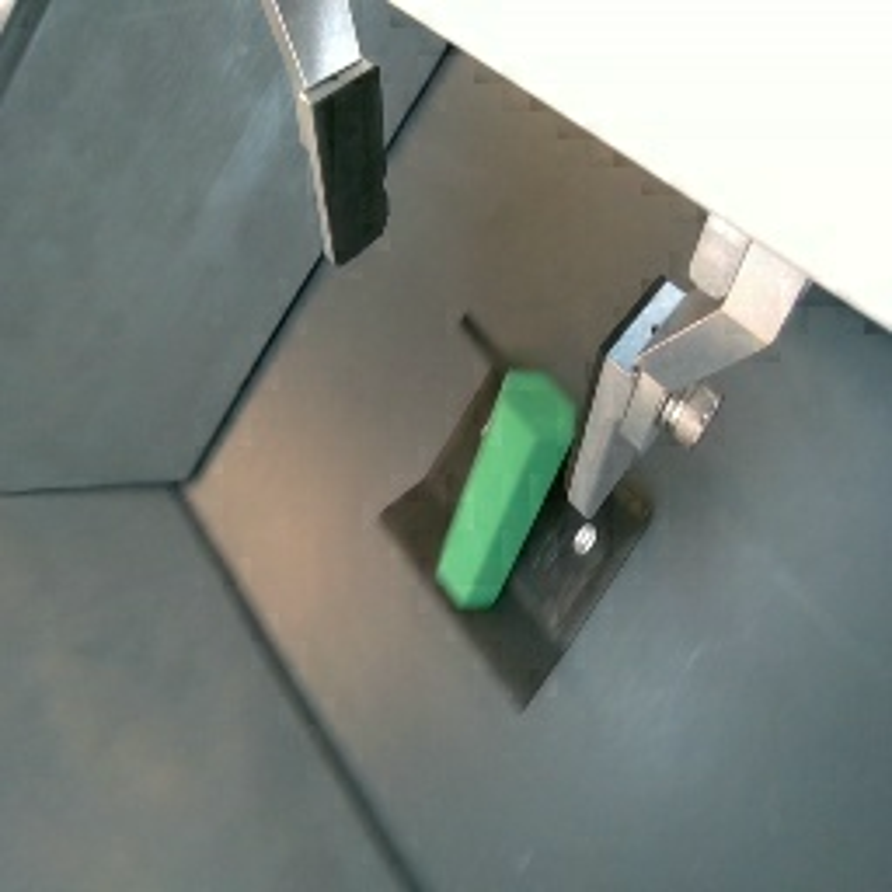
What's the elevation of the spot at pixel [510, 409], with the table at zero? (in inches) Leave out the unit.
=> 3.7
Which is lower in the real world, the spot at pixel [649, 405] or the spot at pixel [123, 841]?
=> spot at pixel [123, 841]
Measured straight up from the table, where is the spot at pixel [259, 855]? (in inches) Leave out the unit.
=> 1.9
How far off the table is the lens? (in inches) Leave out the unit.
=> 13.3
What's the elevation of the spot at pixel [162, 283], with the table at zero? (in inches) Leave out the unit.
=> 2.3
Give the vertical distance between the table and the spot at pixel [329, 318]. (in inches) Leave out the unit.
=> 0.0
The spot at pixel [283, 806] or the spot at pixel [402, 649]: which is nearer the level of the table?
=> spot at pixel [402, 649]
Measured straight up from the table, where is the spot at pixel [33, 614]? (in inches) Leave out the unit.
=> 3.3
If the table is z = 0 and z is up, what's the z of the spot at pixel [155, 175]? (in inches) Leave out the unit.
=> 3.3
